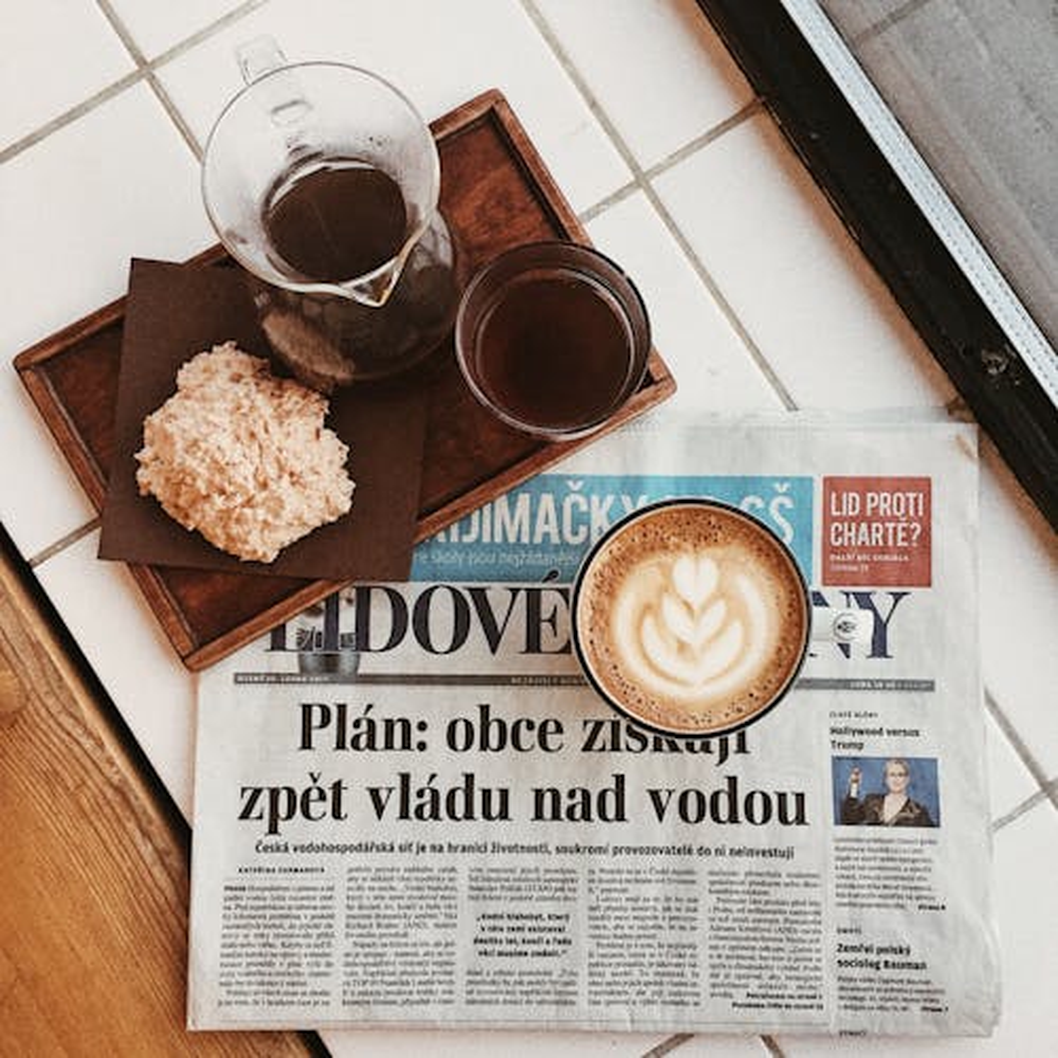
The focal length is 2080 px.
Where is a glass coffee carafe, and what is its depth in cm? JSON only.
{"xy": [331, 216], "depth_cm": 75.7}
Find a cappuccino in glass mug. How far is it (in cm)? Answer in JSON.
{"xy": [697, 618], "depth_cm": 77.7}
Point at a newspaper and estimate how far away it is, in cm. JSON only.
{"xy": [602, 824], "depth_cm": 79.9}
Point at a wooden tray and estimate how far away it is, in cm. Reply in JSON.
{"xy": [460, 428], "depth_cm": 79.3}
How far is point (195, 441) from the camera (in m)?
0.771
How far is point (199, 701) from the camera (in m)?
0.800
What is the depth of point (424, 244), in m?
0.754
